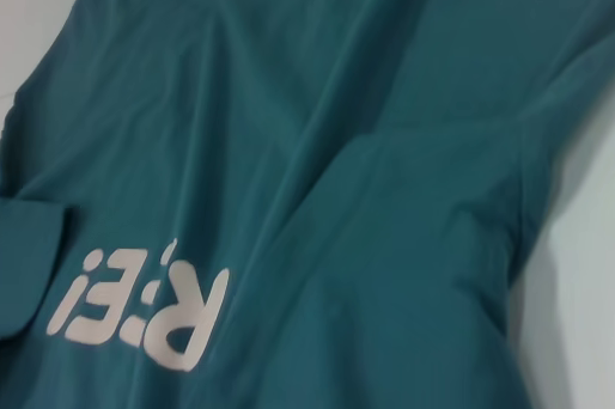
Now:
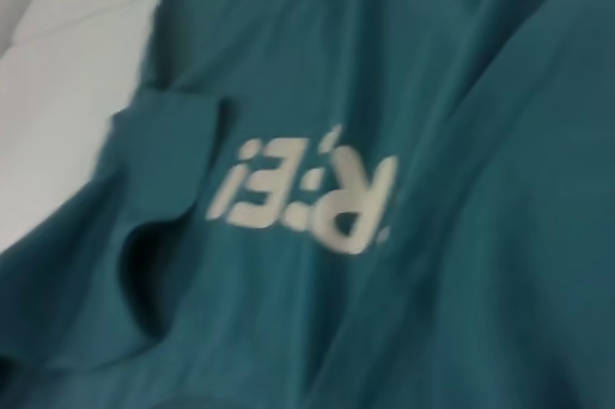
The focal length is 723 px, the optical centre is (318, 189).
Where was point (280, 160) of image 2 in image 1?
[121, 272]
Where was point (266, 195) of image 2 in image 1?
[104, 309]
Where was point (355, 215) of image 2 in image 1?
[190, 331]
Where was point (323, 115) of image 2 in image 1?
[165, 225]
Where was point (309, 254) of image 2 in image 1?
[142, 372]
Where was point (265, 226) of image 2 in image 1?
[101, 342]
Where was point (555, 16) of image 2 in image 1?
[370, 138]
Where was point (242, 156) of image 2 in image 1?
[84, 267]
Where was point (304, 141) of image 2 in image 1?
[145, 253]
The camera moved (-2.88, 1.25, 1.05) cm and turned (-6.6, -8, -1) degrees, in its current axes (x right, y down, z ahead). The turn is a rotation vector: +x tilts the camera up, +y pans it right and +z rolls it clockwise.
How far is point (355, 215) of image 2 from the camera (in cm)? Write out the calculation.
In image 1: (190, 331)
Lens distortion: small
With the camera's turn undone = (190, 331) rotated by (6.6, 8, 1) degrees = (292, 243)
Disparity in x = 292 - 355 = -63 px
Pixels from centre = 292 - 318 = -26 px
Depth = (focal length × move right - pixels from centre × move ahead) / disparity = (723 × (-2.88) - (-26) × 1.05) / (-63) = (-2082.24 - (-27.3)) / (-63) = -2054.94 / (-63) = 32.6 cm
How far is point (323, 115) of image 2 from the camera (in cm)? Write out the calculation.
In image 1: (165, 225)
Lens distortion: small
With the camera's turn undone = (165, 225) rotated by (6.6, 8, 1) degrees = (268, 140)
Disparity in x = 268 - 323 = -55 px
Pixels from centre = 268 - 318 = -50 px
Depth = (focal length × move right - pixels from centre × move ahead) / disparity = (723 × (-2.88) - (-50) × 1.05) / (-55) = (-2082.24 - (-52.5)) / (-55) = -2029.74 / (-55) = 36.9 cm
